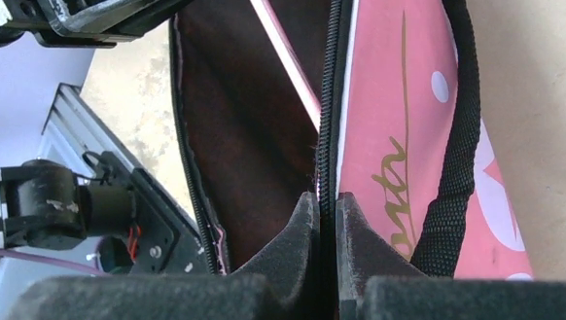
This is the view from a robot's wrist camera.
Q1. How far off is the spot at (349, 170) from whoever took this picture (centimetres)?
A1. 14.0 cm or so.

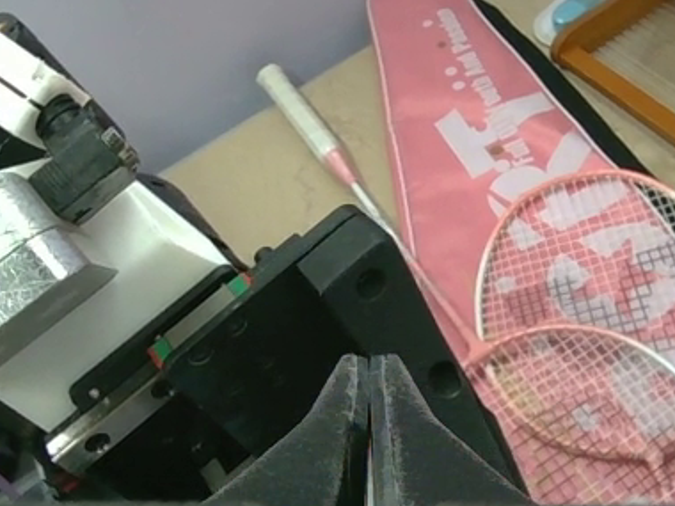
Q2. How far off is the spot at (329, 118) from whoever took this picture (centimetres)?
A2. 79.2 cm or so.

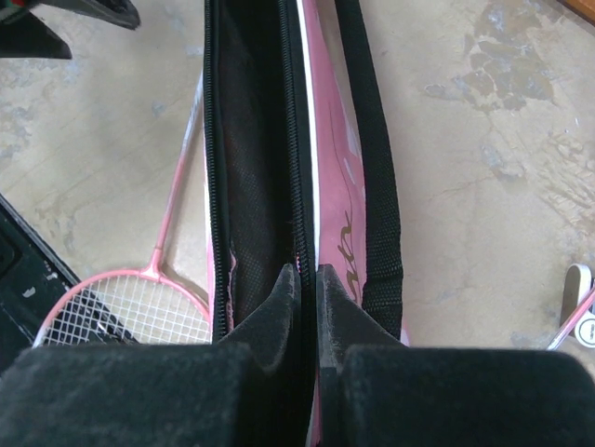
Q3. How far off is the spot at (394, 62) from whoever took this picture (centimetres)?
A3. 38.3 cm or so.

